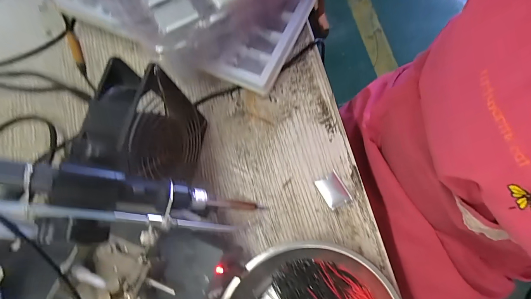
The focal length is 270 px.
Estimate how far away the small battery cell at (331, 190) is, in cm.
31.6
